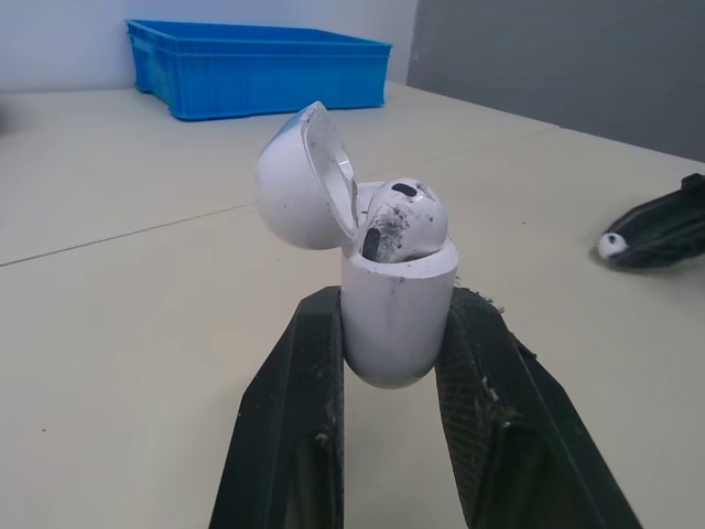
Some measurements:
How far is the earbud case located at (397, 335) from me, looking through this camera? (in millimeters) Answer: 73 millimeters
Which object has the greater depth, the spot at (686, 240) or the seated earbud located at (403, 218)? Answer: the spot at (686, 240)
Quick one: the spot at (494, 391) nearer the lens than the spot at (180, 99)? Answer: yes
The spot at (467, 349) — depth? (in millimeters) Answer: 67 millimeters
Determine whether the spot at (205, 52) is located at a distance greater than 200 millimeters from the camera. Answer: yes
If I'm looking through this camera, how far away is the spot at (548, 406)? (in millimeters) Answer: 62 millimeters
